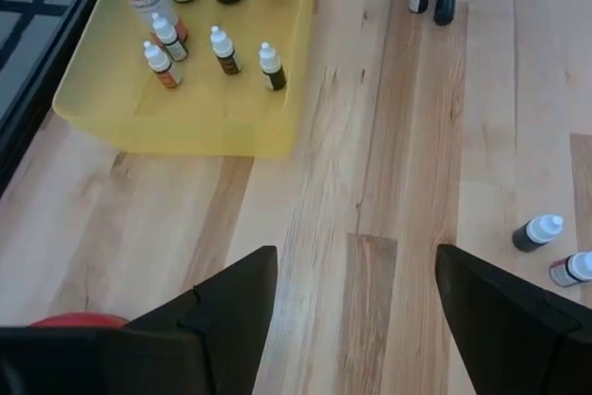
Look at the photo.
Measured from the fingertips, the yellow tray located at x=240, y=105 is 266 millimeters away.
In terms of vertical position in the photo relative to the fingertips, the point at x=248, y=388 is further down.
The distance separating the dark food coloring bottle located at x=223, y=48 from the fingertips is 279 millimeters.
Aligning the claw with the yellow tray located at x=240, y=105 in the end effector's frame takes 92 millimeters to the left and 25 millimeters up.
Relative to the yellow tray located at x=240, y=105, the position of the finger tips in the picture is lower.
